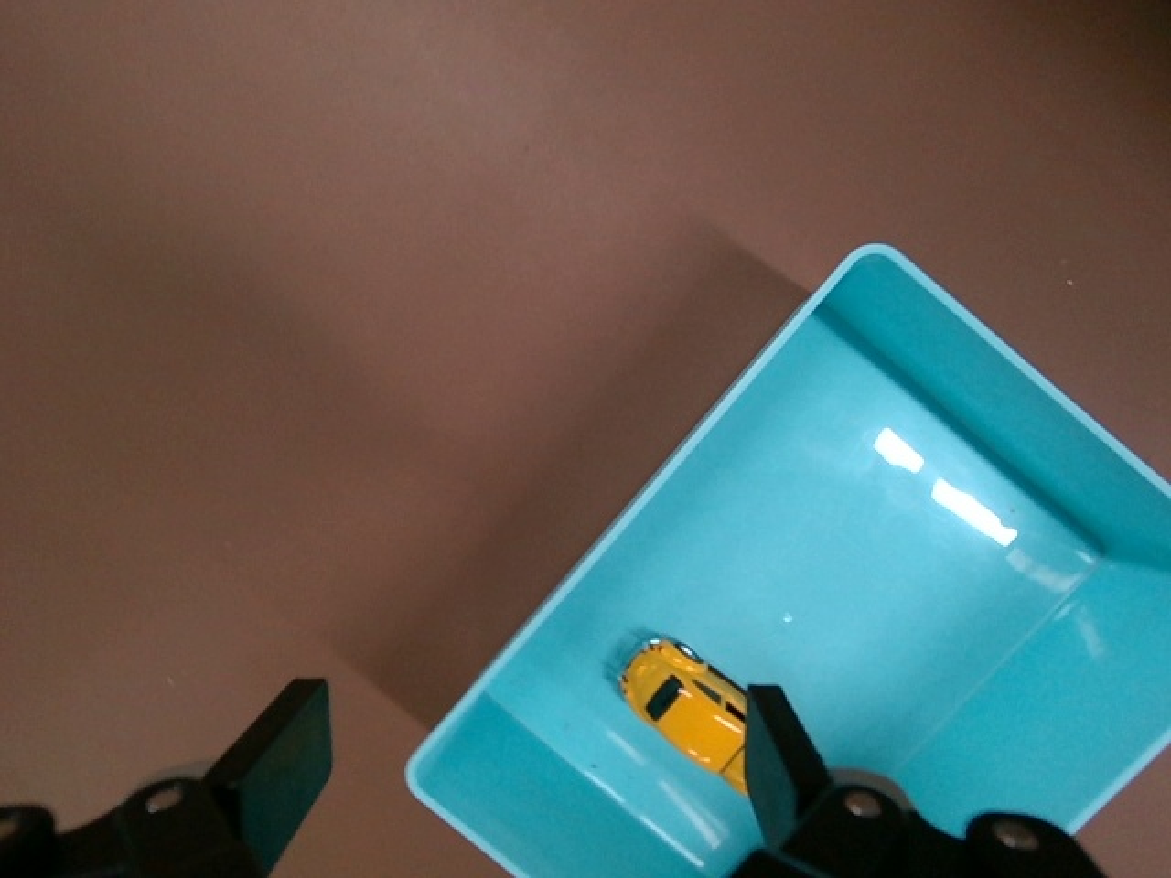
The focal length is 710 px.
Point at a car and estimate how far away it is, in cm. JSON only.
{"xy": [688, 703], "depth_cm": 37.5}
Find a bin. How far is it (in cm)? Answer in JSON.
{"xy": [860, 588], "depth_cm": 40.1}
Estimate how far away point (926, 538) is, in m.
0.395
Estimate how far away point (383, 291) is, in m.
0.404
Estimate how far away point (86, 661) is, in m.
0.439
